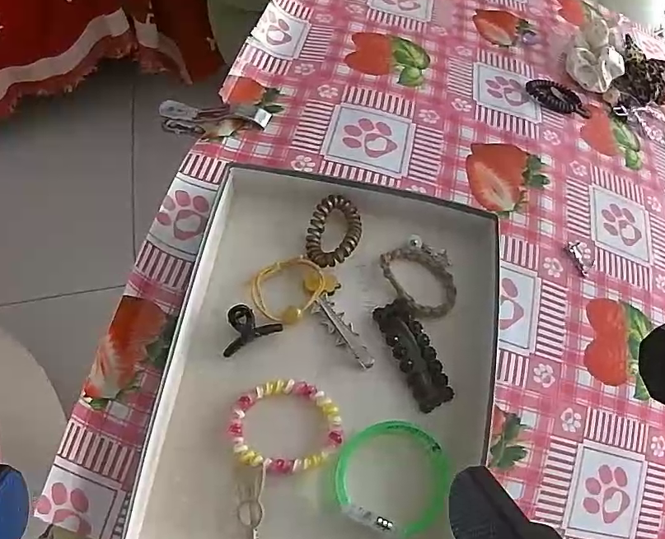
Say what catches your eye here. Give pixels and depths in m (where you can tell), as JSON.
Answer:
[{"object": "black clip", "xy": [413, 355], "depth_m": 0.346}, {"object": "yellow tie", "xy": [288, 287]}, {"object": "green bangle", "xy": [392, 480]}, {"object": "round side table", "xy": [16, 419], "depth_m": 0.521}, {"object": "white tray", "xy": [475, 287], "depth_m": 0.382}, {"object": "beaded bracelet", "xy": [285, 426]}]

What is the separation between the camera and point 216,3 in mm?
782

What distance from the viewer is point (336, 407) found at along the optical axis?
327 millimetres

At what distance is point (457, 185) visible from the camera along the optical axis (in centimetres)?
43.1

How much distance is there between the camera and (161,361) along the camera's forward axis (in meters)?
0.335

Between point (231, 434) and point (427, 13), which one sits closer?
point (231, 434)

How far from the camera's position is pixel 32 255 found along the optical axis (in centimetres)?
92.4

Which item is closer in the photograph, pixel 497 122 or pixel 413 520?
pixel 413 520

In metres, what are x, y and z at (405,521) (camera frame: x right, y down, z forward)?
(0.053, 0.161, 0.301)

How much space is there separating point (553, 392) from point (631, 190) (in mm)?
249

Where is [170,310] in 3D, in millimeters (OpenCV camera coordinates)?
(-117, 29, 355)

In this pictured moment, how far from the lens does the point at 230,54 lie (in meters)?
0.882

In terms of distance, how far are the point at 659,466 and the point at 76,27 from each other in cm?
118.0

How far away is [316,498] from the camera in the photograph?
0.302 meters

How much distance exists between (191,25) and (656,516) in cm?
110.0

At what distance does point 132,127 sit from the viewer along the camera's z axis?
1.076 metres

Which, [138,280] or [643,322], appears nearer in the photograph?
[138,280]

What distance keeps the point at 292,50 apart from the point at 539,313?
348mm
